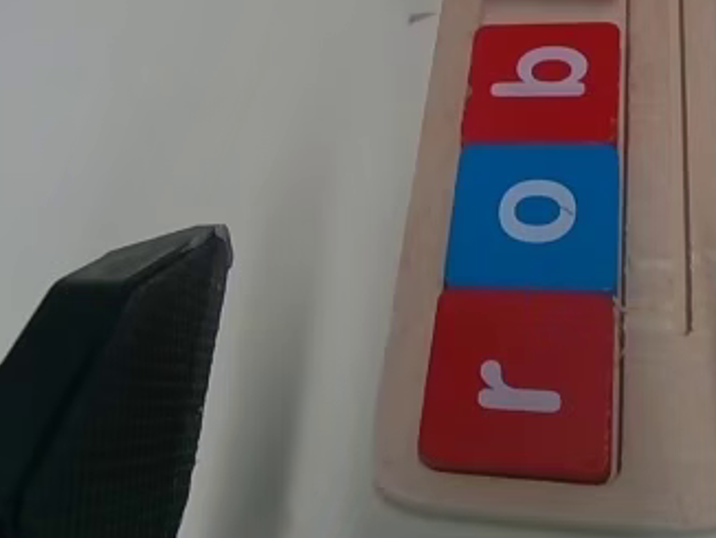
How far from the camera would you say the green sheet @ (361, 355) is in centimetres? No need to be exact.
I don't see the green sheet anywhere in the frame.
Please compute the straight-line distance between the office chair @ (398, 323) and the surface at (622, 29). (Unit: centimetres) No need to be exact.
I don't see an office chair.
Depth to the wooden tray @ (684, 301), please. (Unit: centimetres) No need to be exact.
14 cm.
